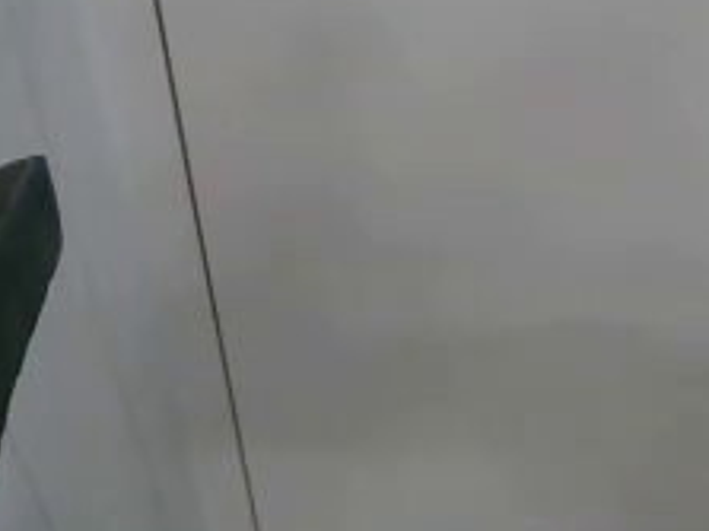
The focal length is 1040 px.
Which sits in front relative to the camera, the spot at (621, 208) or the spot at (290, 23)?
spot at (290, 23)

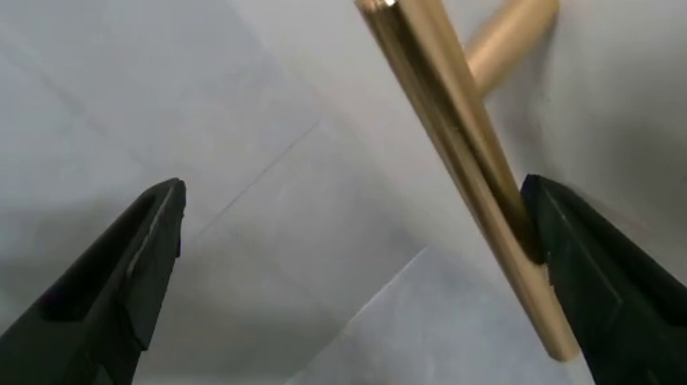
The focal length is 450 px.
Which sits in front relative to the camera, the spot at (371, 213) or the spot at (350, 331)?
spot at (371, 213)

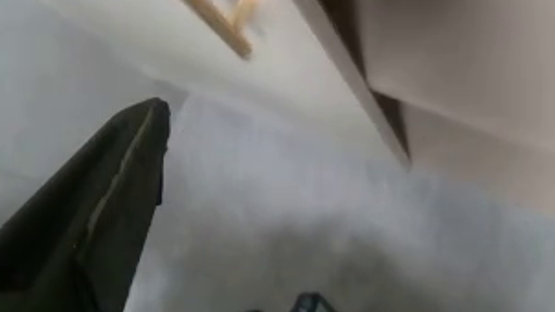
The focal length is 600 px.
Which sits in front relative to the camera, the spot at (465, 169) or the spot at (320, 230)?
spot at (465, 169)

